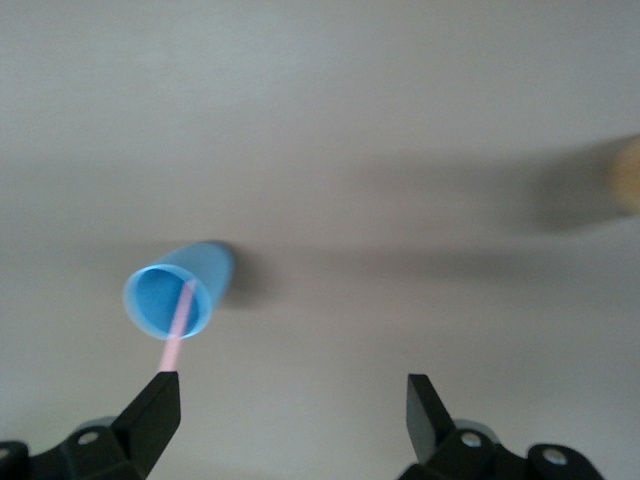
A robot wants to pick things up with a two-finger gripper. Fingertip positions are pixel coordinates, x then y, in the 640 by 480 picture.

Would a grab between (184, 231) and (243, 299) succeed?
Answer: No

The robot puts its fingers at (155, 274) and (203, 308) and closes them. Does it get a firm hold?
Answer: No

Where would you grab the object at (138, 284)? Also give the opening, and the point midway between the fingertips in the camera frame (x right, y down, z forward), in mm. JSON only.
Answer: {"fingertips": [[146, 259], [212, 321]], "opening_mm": 90, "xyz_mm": [-144, 50, 391]}

